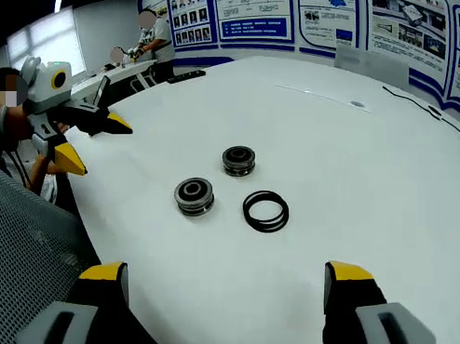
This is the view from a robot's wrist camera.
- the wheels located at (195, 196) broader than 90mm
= No
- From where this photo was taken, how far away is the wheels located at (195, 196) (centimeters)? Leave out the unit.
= 19.8
